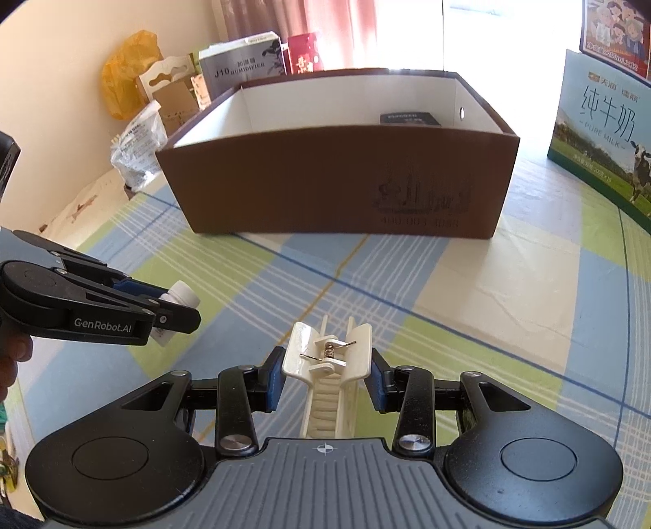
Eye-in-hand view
| measured depth of point (355, 360) (cm) | 12.4 |
| measured distance point (347, 170) to point (355, 360) (cm) | 18.0 |
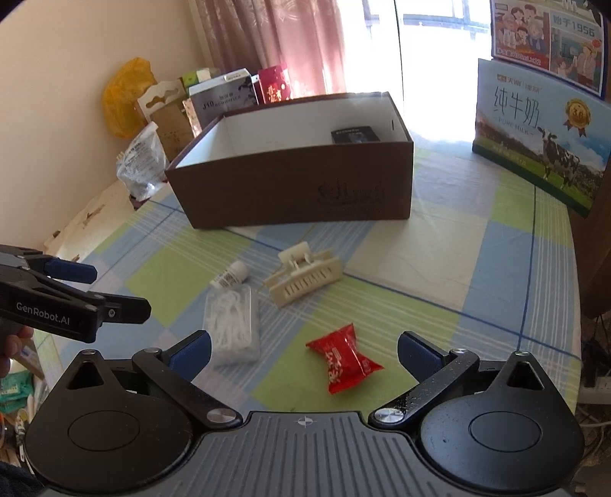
| measured depth of point (190, 207) (cm) | 41.5 |
| measured distance point (196, 67) to point (223, 233) (cm) | 200.2 |
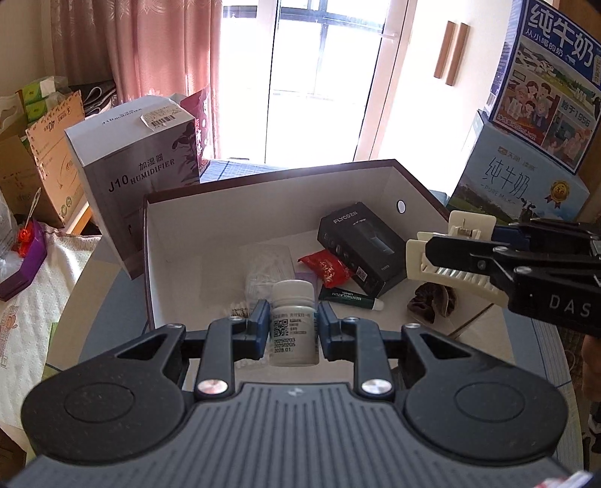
| measured depth of point (232, 14) (cm) | 105.0 |
| measured distance point (96, 191) to point (84, 186) (cm) | 3.8 |
